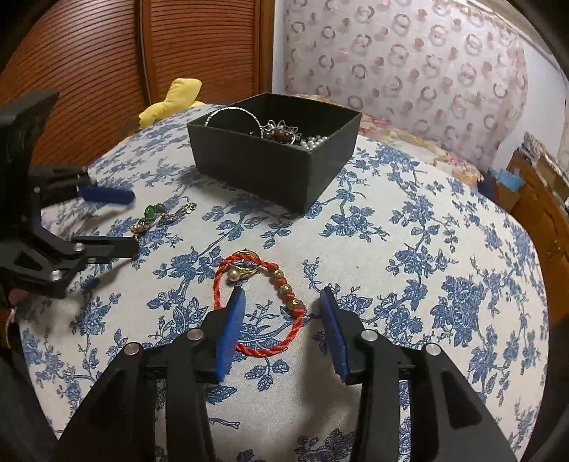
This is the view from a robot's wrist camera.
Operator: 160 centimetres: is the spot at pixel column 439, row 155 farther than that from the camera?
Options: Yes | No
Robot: No
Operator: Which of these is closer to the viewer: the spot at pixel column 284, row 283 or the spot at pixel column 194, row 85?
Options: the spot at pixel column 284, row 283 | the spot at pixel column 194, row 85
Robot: the spot at pixel column 284, row 283
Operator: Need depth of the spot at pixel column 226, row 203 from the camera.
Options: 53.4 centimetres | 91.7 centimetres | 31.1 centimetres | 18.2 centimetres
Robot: 18.2 centimetres
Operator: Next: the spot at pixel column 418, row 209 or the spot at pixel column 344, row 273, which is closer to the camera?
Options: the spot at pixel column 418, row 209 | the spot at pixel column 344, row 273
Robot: the spot at pixel column 344, row 273
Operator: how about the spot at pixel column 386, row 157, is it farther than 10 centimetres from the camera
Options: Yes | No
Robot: Yes
